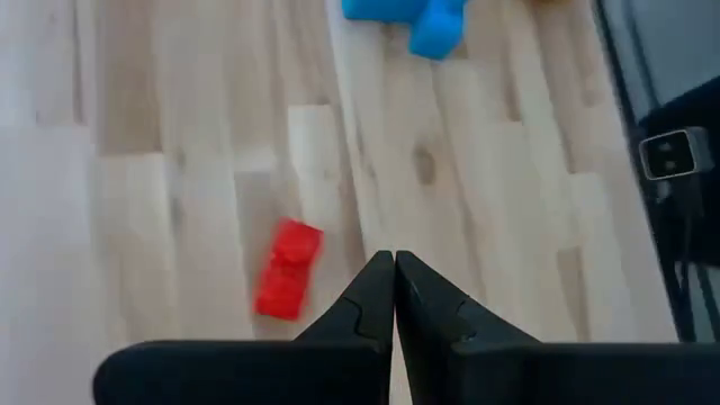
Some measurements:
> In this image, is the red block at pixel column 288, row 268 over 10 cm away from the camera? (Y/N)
Y
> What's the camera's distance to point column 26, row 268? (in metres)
0.211 m
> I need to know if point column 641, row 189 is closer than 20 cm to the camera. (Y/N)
N
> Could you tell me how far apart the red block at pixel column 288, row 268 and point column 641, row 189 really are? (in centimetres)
37.7 cm
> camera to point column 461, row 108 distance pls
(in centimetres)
33.0 cm
